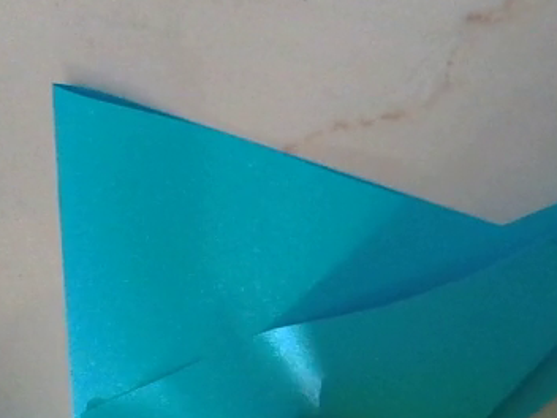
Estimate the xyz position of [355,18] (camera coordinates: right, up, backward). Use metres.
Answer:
(0.008, 0.020, -0.067)

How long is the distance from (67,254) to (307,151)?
0.180ft

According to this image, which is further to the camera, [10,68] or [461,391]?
[10,68]

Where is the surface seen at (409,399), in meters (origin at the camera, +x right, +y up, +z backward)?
(0.017, -0.024, -0.077)

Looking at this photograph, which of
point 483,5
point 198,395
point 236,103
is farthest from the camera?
point 198,395

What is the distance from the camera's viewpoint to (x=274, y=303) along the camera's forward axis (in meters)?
0.085

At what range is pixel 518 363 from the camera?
6.8 cm

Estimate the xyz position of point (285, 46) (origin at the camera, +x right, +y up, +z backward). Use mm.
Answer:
(1, 19, -73)

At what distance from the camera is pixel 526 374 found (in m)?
0.068

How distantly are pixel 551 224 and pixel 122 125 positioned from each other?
6.0 cm

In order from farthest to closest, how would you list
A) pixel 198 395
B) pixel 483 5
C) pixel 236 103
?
pixel 198 395 > pixel 236 103 > pixel 483 5

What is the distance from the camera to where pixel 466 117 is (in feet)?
0.208

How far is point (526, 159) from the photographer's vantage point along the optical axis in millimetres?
61

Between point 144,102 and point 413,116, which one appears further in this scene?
point 144,102

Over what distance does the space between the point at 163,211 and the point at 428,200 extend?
41mm

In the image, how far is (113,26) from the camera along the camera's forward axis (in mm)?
88

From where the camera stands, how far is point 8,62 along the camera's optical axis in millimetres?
105

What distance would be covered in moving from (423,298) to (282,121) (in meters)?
0.027

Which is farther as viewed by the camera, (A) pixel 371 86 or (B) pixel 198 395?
(B) pixel 198 395

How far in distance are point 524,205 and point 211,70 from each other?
0.042 meters

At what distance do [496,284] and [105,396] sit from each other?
0.081 m

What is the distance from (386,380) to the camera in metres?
0.078

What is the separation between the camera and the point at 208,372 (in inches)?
3.85
